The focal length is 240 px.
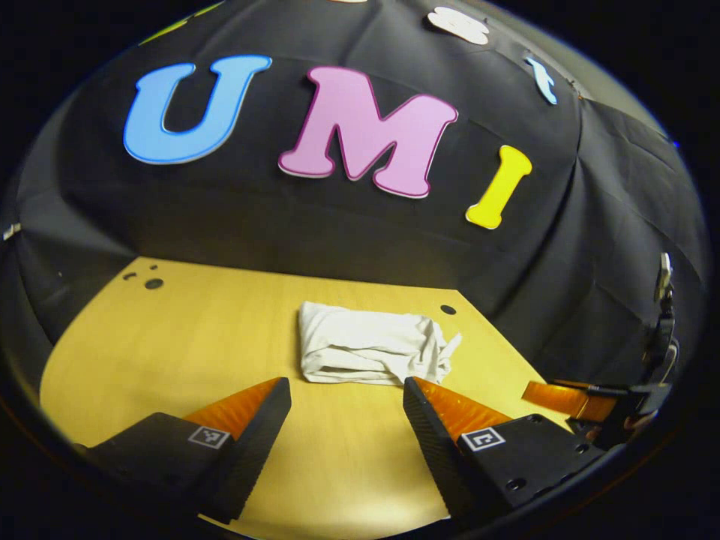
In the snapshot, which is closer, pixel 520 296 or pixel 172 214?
pixel 172 214

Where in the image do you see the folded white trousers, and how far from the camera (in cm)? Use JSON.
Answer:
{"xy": [374, 346], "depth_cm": 42.6}

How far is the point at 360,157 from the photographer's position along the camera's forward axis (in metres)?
0.45

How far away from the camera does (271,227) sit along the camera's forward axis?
52.7 centimetres

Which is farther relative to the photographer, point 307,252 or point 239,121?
point 307,252

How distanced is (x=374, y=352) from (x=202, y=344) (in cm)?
32.2

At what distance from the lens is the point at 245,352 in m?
0.37

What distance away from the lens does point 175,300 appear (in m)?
0.44

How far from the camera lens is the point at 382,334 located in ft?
1.57

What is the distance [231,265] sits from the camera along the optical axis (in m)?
0.58

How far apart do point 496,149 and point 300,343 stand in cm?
71.1

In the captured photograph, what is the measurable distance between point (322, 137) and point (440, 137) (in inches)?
10.31

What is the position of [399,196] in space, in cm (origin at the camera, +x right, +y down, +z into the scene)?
(9.2, -19.3, 52.5)

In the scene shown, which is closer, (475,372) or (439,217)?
(475,372)

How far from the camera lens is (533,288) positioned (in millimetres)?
688

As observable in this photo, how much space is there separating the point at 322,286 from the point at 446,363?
0.40 m

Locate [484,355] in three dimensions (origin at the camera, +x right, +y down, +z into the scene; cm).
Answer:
(31.7, 24.0, 51.1)

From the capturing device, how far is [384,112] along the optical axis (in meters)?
0.39
